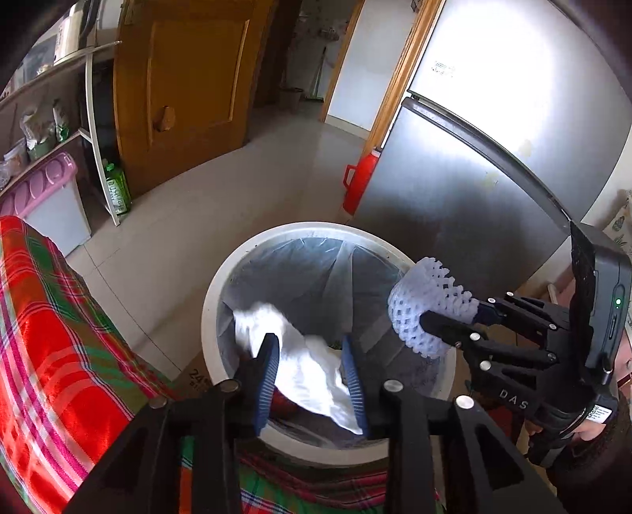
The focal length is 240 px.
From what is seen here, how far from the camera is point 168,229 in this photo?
821 mm

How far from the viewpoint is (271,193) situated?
1.105 meters

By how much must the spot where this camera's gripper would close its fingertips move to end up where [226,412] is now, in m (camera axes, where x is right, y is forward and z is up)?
(-0.027, -0.065, -0.009)

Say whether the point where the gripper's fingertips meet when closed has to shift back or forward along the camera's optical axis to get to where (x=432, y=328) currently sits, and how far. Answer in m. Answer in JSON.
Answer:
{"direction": "forward", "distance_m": 0.033}

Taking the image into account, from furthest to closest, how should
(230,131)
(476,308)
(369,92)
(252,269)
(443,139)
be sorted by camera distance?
(369,92), (230,131), (443,139), (252,269), (476,308)

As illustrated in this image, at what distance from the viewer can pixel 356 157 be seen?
1657mm

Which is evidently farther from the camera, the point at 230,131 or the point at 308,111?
the point at 308,111

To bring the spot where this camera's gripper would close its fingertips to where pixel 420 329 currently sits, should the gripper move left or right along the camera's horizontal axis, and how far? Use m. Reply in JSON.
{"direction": "right", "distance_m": 0.085}

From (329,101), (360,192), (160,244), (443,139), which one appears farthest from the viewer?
(329,101)

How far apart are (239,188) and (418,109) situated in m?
0.901

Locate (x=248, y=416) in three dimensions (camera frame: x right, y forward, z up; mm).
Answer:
(-21, 67, -45)

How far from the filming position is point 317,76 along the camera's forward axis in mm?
2560

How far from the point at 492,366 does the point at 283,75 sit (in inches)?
121.16

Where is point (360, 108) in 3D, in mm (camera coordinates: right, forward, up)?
(433, 1840, 1566)

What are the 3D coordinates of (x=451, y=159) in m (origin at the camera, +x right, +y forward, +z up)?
(0.283, 0.398, 0.240)

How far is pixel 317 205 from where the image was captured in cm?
113.6

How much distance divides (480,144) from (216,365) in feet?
1.799

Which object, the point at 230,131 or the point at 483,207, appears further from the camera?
the point at 230,131

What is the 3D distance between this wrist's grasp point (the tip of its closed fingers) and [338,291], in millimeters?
204

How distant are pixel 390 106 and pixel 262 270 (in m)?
0.967

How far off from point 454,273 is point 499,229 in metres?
0.170

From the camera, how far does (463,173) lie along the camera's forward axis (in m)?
0.398

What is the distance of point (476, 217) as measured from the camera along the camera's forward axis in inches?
17.04

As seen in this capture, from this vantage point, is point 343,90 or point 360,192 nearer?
point 360,192

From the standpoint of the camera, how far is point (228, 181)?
108.5cm

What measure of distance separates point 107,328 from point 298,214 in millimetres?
944

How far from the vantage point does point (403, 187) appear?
505 millimetres
